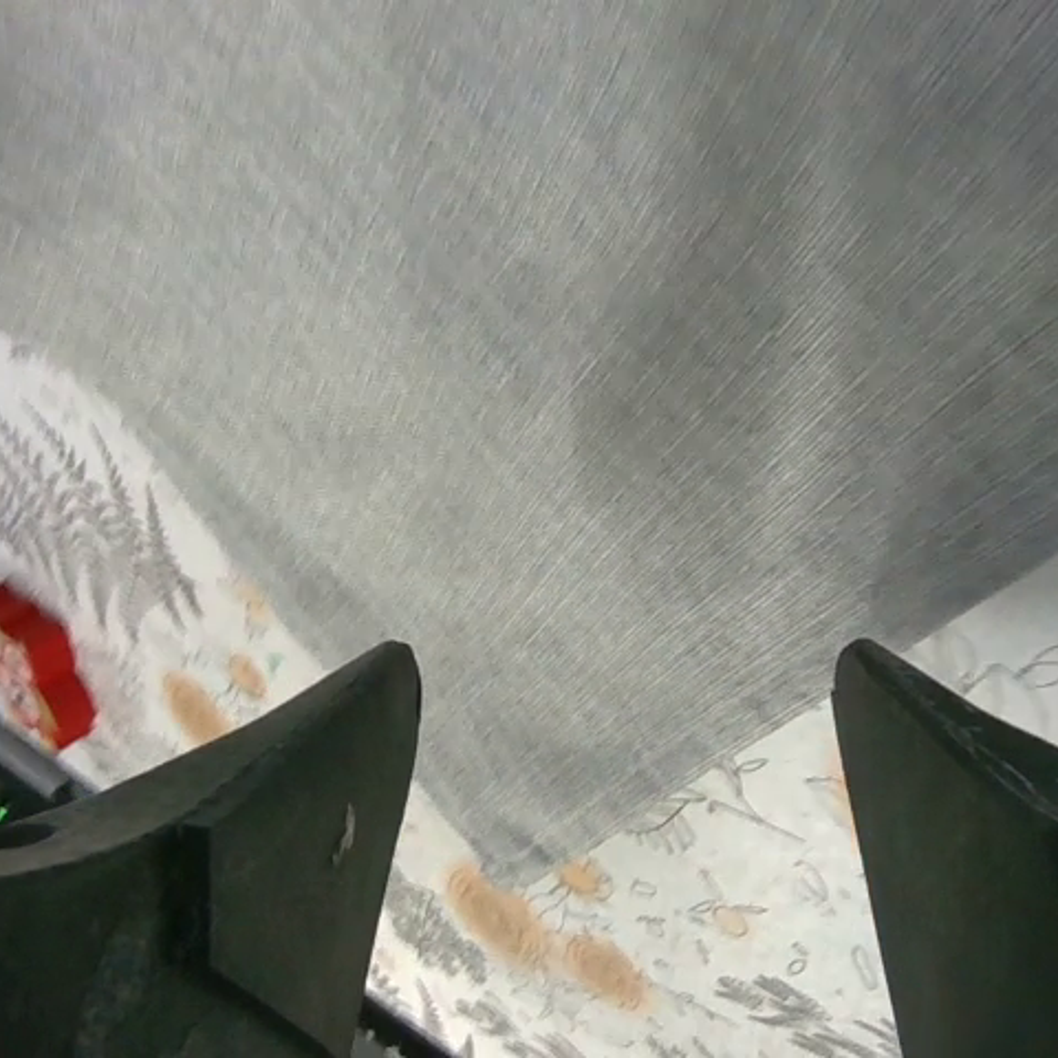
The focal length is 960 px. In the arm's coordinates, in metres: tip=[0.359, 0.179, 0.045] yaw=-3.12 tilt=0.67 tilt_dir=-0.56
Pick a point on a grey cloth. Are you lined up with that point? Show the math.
Grey cloth: pixel (644, 329)
Going straight down, the gripper lands at: (747, 545)
Error right in the image ~ -0.022 m
Error up in the image ~ 0.038 m
Image right, in the arm's axes = (cos(yaw), sin(yaw)) = (cos(-3.12), sin(-3.12)) = (-1.000, -0.022)
Image up, in the arm's axes = (-sin(yaw), cos(yaw)) = (0.022, -1.000)
Move = error right * image right + error up * image up = -0.022 * (-1.000, -0.022) + 0.038 * (0.022, -1.000) = (0.023, -0.038) m
Goal = tip + move = (0.359, 0.179) + (0.023, -0.038) = (0.382, 0.141) m
Distance to move = sqrt(0.023**2 + (-0.038)**2) = 0.044 m
Lined up (within 0.02 m)? 0.044 >= 0.02, so no
